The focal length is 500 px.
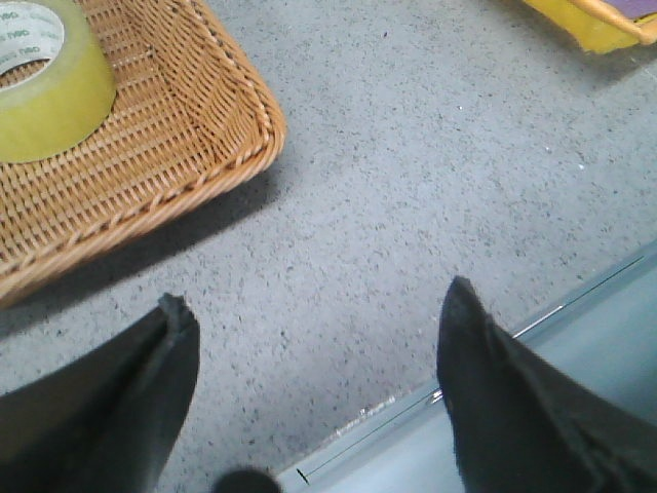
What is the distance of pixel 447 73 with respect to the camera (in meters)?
0.391

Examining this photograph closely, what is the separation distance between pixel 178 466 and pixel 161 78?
25.8 centimetres

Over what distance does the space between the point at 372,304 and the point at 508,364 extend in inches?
8.50

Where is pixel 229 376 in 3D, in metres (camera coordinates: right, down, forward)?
(-0.056, 0.085, 0.281)

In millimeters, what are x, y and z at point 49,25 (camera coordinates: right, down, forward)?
(-186, -132, 337)

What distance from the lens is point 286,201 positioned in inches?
13.18

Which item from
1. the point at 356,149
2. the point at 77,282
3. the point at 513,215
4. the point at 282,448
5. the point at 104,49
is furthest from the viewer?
the point at 104,49

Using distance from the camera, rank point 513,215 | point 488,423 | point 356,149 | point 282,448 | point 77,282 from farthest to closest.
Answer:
point 356,149, point 513,215, point 77,282, point 282,448, point 488,423

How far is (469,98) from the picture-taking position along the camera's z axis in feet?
1.241

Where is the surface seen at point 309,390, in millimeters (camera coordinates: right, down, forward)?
(-11, 92, 277)

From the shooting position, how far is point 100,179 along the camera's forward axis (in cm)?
32.8

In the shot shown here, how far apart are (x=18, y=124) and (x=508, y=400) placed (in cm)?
31.8

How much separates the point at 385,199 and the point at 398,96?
0.093 meters

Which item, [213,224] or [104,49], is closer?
[213,224]

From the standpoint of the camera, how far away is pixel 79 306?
0.983 feet

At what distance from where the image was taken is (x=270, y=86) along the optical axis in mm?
384

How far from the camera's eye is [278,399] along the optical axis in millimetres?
275

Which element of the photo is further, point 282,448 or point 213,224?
point 213,224

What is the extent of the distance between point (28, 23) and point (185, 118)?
0.121 m

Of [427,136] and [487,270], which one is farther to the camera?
[427,136]

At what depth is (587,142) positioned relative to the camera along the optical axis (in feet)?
1.174

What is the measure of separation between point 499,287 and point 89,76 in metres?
0.285

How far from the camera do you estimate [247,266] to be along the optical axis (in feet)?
1.025
